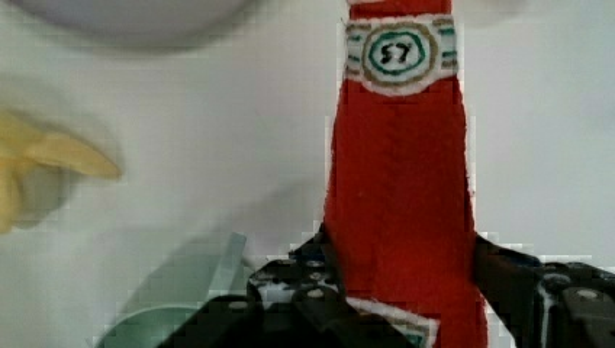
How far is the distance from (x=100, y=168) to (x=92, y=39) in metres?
0.086

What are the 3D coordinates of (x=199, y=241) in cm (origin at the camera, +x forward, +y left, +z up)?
(29.1, 7.5, -4.7)

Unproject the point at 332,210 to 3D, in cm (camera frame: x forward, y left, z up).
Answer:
(14.8, -0.6, -1.4)

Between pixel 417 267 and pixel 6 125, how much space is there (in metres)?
0.280

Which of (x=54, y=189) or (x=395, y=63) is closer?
(x=395, y=63)

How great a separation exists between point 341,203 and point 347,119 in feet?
0.091

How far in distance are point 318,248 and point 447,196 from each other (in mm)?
45

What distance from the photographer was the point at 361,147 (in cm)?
14.4

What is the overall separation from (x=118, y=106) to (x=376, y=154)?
21.5cm

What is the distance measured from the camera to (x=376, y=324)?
8.8cm

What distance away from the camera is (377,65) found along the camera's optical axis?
0.474ft

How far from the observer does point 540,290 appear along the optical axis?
11.9cm

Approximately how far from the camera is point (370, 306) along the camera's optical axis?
13.8 centimetres

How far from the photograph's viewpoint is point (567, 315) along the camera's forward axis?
0.339ft

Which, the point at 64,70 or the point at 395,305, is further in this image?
the point at 64,70

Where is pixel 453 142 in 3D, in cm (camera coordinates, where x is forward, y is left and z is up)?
(14.5, -4.5, 0.8)

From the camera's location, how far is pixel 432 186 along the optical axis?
0.469 ft

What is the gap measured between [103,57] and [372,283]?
0.249 m

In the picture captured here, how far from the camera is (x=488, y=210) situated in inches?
11.02

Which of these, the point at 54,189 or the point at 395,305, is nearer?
the point at 395,305

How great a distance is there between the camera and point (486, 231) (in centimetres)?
27.7
